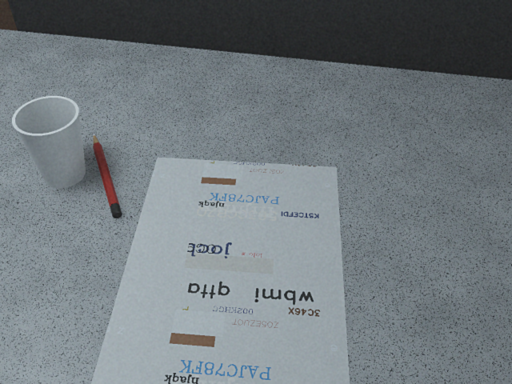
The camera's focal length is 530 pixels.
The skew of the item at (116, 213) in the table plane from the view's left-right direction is 68°.
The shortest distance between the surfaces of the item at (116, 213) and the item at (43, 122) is 1.4 centimetres.
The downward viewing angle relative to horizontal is 45°.
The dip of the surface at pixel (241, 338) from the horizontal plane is 0°.
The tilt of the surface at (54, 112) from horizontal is 83°.
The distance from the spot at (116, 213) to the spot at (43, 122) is 13.6 centimetres.
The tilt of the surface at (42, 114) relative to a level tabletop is 83°.
